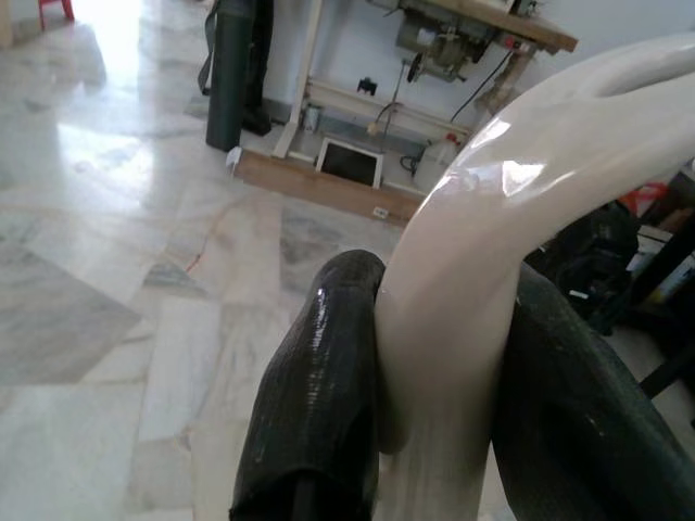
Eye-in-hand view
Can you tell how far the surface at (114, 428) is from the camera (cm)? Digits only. 77.5
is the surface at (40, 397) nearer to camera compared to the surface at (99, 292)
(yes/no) yes
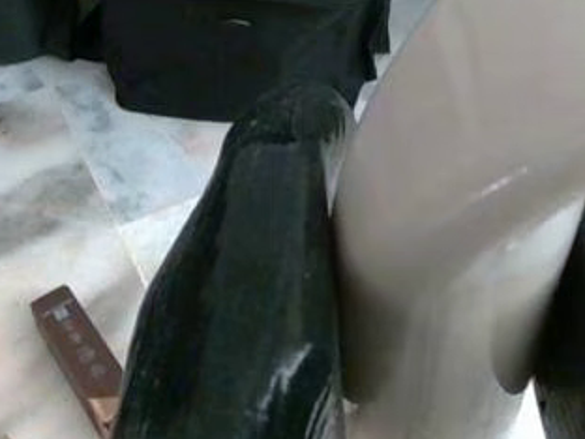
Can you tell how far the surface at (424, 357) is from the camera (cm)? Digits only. 7.1
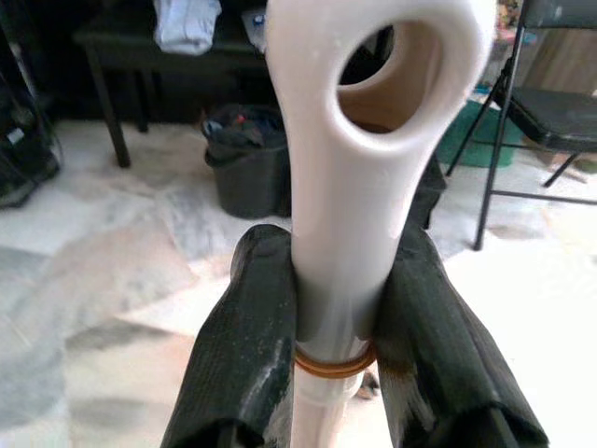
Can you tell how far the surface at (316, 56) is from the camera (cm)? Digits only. 6.8
